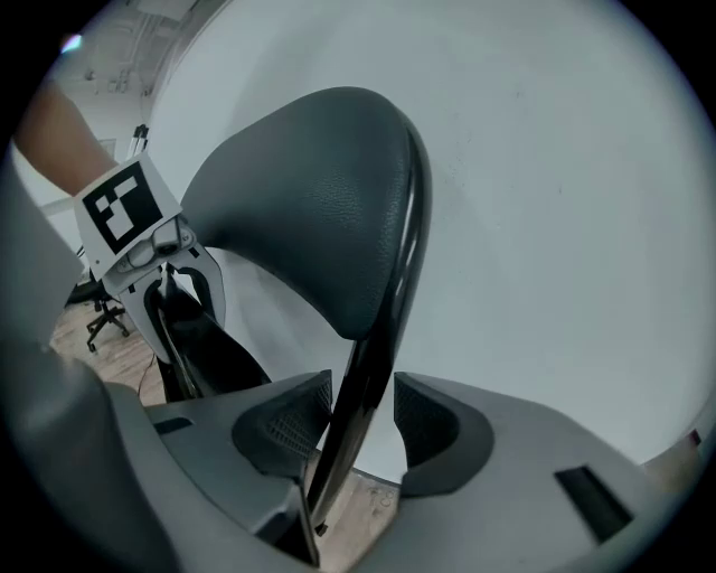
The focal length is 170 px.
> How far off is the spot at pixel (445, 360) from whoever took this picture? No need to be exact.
7 inches
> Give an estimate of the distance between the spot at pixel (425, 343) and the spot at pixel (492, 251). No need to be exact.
5 inches
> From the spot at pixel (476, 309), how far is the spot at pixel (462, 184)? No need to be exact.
5 inches
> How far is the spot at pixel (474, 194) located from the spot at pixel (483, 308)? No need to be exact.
4 inches
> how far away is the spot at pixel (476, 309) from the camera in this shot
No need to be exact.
6 inches
